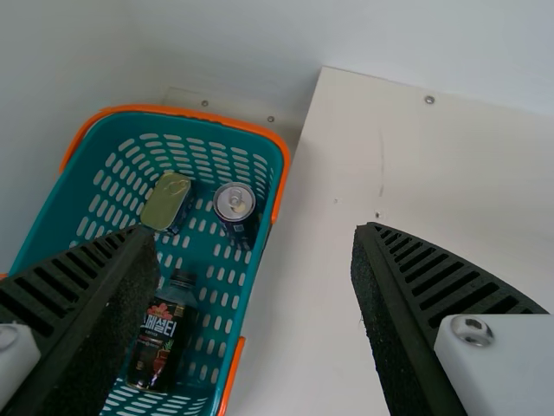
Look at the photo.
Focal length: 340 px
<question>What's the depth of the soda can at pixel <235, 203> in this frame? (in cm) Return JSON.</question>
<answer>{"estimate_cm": 43.2}</answer>
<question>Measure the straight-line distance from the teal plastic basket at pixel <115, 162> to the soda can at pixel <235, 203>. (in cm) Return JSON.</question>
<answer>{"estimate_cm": 18.6}</answer>
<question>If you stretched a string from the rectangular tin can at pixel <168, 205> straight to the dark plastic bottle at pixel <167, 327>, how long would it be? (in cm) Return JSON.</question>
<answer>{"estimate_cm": 18.7}</answer>
